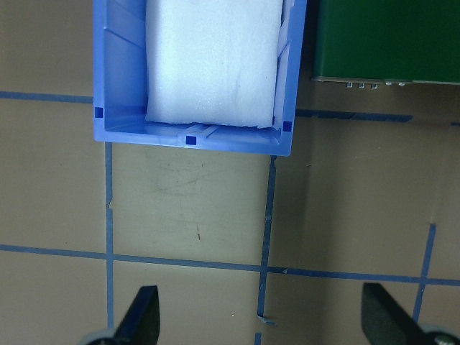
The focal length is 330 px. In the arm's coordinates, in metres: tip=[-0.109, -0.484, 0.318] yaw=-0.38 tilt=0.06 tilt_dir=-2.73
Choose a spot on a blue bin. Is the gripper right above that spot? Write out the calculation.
Blue bin: pixel (120, 61)
Spot straight below the gripper: (252, 177)
Offset right in the picture ≈ -0.141 m
Offset up in the picture ≈ 0.148 m
Picture right, in the arm's axes = (cos(yaw), sin(yaw)) = (cos(-0.38), sin(-0.38)) = (0.929, -0.371)
Picture up, in the arm's axes = (-sin(yaw), cos(yaw)) = (0.371, 0.929)
Move = offset right × picture right + offset up × picture up = -0.141 × (0.929, -0.371) + 0.148 × (0.371, 0.929) = (-0.076, 0.190) m
New position = tip + move = (-0.109, -0.484) + (-0.076, 0.190) = (-0.185, -0.294) m
Distance to move = √((-0.076)² + 0.190²) = 0.205 m
Lined up (within 0.02 m)? 0.205 ≥ 0.02, so no
